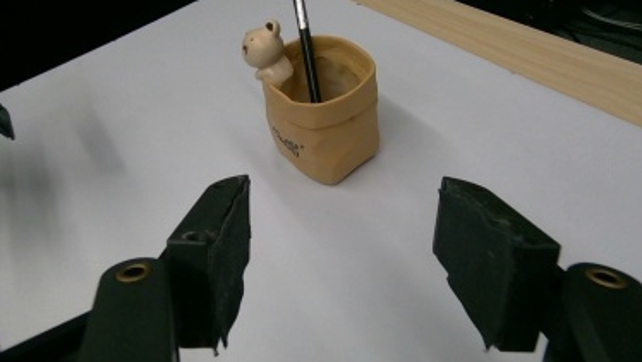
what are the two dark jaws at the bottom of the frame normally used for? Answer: gripping and picking up objects
What's the depth to the point at (282, 285)? Answer: 233mm
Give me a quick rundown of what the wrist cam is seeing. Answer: A tan, sack-shaped holder with a small bear figure on its rim stands on a white surface, with a dark stick-like item inside it. The open dark gripper jaws are in the foreground with nothing between them. A strip of light wood runs along the upper right.
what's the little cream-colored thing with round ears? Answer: It's a small bear figure.
Find the distance between the pot at (323, 112) and the camera. Answer: 219mm
